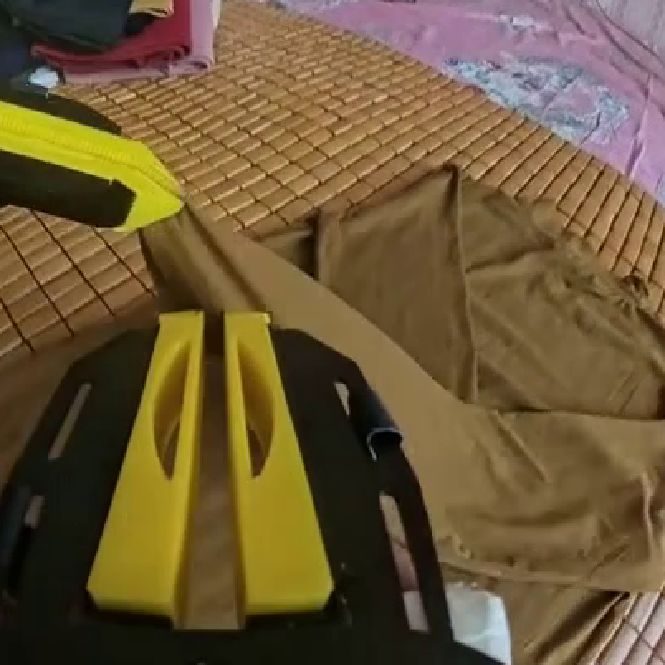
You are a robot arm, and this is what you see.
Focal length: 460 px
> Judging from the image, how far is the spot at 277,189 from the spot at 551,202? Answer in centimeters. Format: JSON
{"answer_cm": 31.4}
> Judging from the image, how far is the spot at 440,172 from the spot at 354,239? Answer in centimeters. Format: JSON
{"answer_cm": 14.8}
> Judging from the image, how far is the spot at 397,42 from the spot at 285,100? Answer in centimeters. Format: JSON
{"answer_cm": 32.4}
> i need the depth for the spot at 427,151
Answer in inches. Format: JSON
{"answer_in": 20.8}
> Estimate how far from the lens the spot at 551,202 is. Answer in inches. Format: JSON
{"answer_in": 19.8}
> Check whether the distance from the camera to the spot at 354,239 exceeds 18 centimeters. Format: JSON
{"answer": true}
